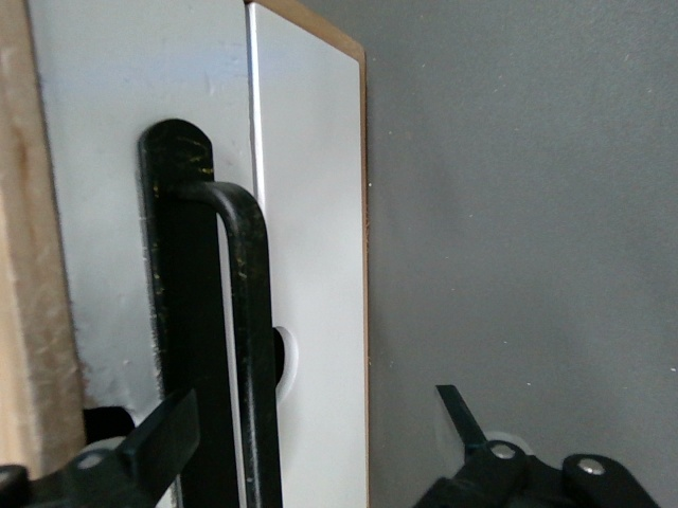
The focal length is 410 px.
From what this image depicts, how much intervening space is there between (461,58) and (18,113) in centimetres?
22.2

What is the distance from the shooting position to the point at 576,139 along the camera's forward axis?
0.722 ft

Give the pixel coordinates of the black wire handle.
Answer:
(245, 318)

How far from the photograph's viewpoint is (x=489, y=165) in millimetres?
243

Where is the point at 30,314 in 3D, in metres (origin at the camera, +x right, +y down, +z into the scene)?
(-0.078, 0.014, 0.101)

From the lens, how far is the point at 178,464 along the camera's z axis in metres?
0.135

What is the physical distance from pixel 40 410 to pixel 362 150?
0.212 m

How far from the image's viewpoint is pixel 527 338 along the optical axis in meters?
0.249

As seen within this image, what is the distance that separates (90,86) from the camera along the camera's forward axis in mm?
110

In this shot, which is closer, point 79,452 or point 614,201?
point 79,452

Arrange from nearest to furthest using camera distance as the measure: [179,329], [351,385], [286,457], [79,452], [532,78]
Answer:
[79,452]
[179,329]
[286,457]
[532,78]
[351,385]

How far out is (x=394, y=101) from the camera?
0.263 m

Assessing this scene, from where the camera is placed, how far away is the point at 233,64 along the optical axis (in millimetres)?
157

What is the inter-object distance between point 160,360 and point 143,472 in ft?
0.115

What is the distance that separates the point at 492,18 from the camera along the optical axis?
230 mm

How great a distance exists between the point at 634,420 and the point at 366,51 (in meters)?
0.273

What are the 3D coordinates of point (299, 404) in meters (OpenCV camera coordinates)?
(-0.022, 0.076, 0.212)

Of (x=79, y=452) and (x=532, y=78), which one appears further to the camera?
(x=532, y=78)
